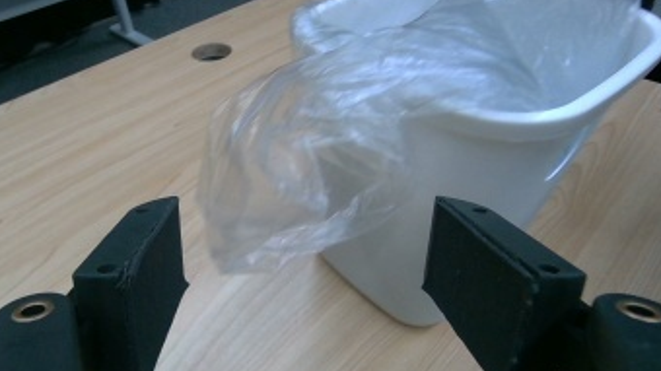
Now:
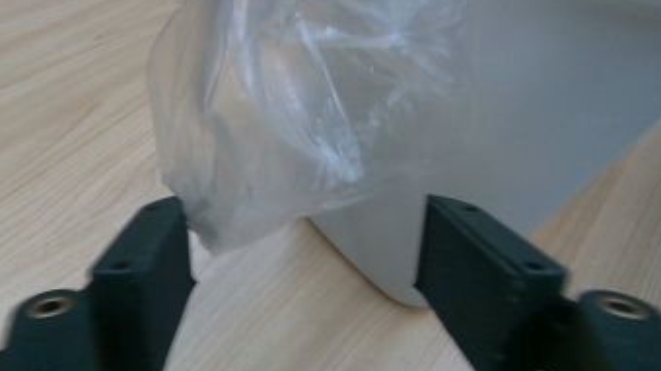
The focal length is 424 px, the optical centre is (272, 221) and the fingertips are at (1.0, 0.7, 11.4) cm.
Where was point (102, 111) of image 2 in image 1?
[181, 180]
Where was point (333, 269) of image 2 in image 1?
[348, 300]
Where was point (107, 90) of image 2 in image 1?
[184, 164]
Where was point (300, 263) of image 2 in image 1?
[321, 298]
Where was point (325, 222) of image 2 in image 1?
[339, 259]
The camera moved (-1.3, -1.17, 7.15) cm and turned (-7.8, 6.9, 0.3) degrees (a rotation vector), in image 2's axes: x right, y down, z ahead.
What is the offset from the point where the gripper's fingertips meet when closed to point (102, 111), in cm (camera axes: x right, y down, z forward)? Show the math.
Same point in image 1: (181, 180)
Lens distortion: small, but the shift is too small to rely on once the turn is undone
Estimated depth: about 26.5 cm
Right of the camera = (x - centre x) * depth / focal length = (102 - 272) * 26.5 / 424 = -10.6 cm
Down from the camera = (y - centre y) * depth / focal length = (111 - 221) * 26.5 / 424 = -6.9 cm
From the fingertips = (right, down, depth) - fingertips = (-10.6, -6.9, 26.5) - (1.0, 0.7, 11.4) = (-11.6, -7.6, 15.1) cm
Would the fingertips close on that exact spot? no
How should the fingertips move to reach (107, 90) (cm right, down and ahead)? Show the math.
Same point in image 1: (184, 164)
Lens distortion: small
Without the rotation = (184, 164) rotated by (7.8, -6.9, -0.3) degrees = (125, 101)
Shift in x = 125 - 107 = 18 px
Pixels from centre = 125 - 272 = -147 px
Depth = (focal length * move right - pixels from centre * move ahead) / shift = (424 * (-1.3) - (-147) * 7.15) / 18 = (-551.2 - (-1051.05)) / 18 = 499.85 / 18 = 27.8 cm
Right of the camera = (x - centre x) * depth / focal length = (107 - 272) * 27.8 / 424 = -10.8 cm
Down from the camera = (y - centre y) * depth / focal length = (90 - 221) * 27.8 / 424 = -8.6 cm
From the fingertips = (right, down, depth) - fingertips = (-10.8, -8.6, 27.8) - (1.0, 0.7, 11.4) = (-11.8, -9.3, 16.4) cm
Would the fingertips close on that exact spot? no
